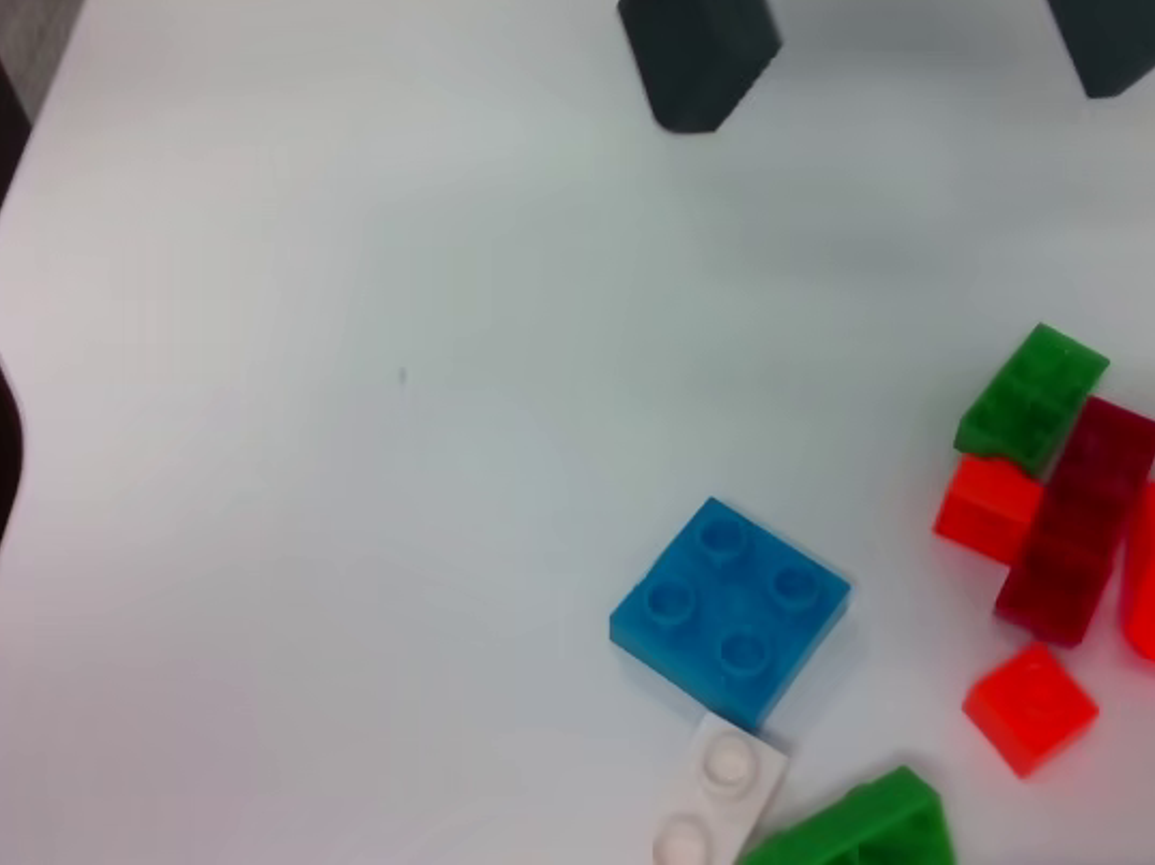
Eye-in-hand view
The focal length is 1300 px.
Prompt: To push the dark red block @ (1078, 518) toward the blue block @ (728, 608), which side of the dark red block @ (1078, 518) does my hand go on, right or left, from the camera's view?
Response: right

Prompt: Seen from the camera, which direction should I sweep my arm to get from the dark red block @ (1078, 518) over to the blue block @ (728, 608): right or left?
Response: left

